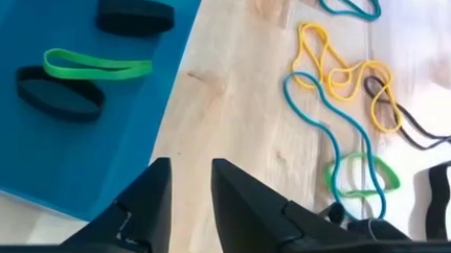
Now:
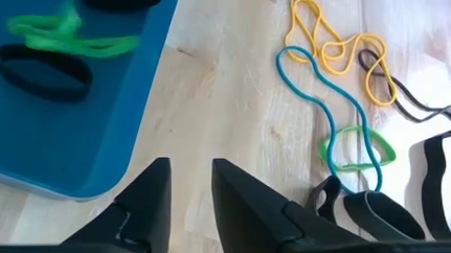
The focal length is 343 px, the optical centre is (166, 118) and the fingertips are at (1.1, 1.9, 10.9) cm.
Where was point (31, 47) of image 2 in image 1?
[49, 70]
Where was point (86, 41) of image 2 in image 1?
[101, 64]
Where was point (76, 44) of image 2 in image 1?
[92, 67]
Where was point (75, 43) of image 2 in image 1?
[91, 66]
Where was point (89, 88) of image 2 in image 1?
[101, 110]
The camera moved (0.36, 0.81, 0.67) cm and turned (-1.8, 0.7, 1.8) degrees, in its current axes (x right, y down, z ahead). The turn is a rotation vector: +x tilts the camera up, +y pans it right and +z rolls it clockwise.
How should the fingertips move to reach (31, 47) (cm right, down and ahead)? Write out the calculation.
Same point in image 1: (49, 70)
Lens distortion: small
Corrected for the turn = (49, 70) rotated by (1.8, -0.7, -1.8) degrees = (42, 63)
Disparity in y = 63 - 47 = 16 px
Pixels from centre = 63 - 118 = -55 px
Depth = (focal length * move down - pixels from centre * move ahead) / disparity = (343 * 0.81 - (-55) * 0.67) / 16 = (277.83 - (-36.85)) / 16 = 314.68 / 16 = 19.7 cm
Right of the camera = (x - centre x) * depth / focal length = (31 - 166) * 19.7 / 343 = -7.8 cm
Down from the camera = (y - centre y) * depth / focal length = (47 - 118) * 19.7 / 343 = -4.1 cm
From the fingertips = (right, down, depth) - fingertips = (-7.8, -4.1, 19.7) - (1.1, 1.9, 10.9) = (-8.9, -6.0, 8.8) cm
Between the fingers? no
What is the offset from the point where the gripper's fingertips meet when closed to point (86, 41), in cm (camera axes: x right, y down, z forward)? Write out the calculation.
Same point in image 1: (101, 64)
Lens distortion: small
Corrected for the turn = (101, 64) rotated by (1.8, -0.7, -1.8) degrees = (94, 55)
Disparity in y = 55 - 41 = 14 px
Pixels from centre = 55 - 118 = -63 px
Depth = (focal length * move down - pixels from centre * move ahead) / disparity = (343 * 0.81 - (-63) * 0.67) / 14 = (277.83 - (-42.21)) / 14 = 320.04 / 14 = 22.9 cm
Right of the camera = (x - centre x) * depth / focal length = (86 - 166) * 22.9 / 343 = -5.3 cm
Down from the camera = (y - centre y) * depth / focal length = (41 - 118) * 22.9 / 343 = -5.1 cm
From the fingertips = (right, down, depth) - fingertips = (-5.3, -5.1, 22.9) - (1.1, 1.9, 10.9) = (-6.4, -7.0, 12.0) cm
Between the fingers? no
